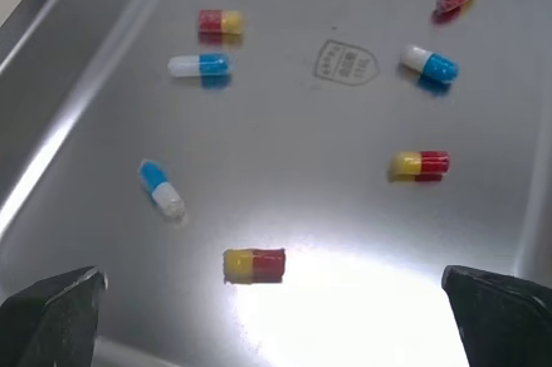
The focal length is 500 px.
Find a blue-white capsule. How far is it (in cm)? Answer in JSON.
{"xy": [162, 186], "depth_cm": 15.6}
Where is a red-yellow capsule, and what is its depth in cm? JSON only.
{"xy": [253, 264], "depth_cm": 14.6}
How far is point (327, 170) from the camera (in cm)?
16.4
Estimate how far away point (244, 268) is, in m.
0.148
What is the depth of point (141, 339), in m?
0.141
